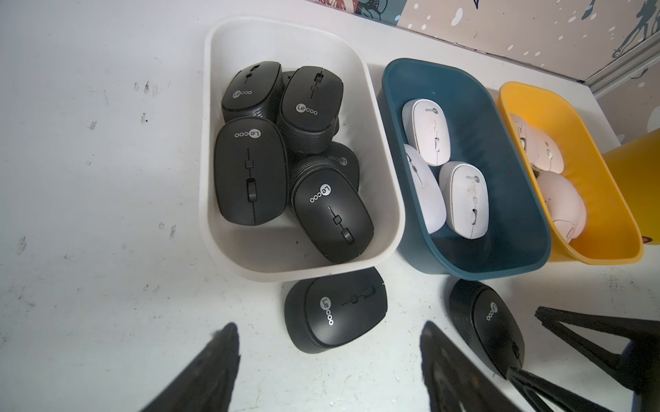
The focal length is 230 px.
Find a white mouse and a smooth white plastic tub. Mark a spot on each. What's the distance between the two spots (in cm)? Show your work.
White mouse: at (425, 122), depth ≈ 30.5 cm
Smooth white plastic tub: at (271, 246), depth ≈ 22.3 cm
Difference in the image plane ≈ 22.8 cm
Depth difference = 30.5 - 22.3 = 8.2 cm
Straight-line distance = √(difference in the image plane² + depth difference²) = √(22.8² + 8.2²) = 24.2 cm
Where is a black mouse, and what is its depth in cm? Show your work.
Location: (335, 306)
Opposite edges: (285, 321), (387, 302)
Span in pixels = √((387 - 285)² + (321 - 302)²) = 104 px
Physical span ≈ 9.5 cm
Depth = focal length · physical span / span in pixels = 230 · 9.5 / 104 = 21.0 cm
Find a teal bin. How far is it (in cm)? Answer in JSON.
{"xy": [512, 251], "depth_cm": 26.5}
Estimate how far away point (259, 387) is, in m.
0.185
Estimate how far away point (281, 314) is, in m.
0.208
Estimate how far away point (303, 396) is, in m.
0.191
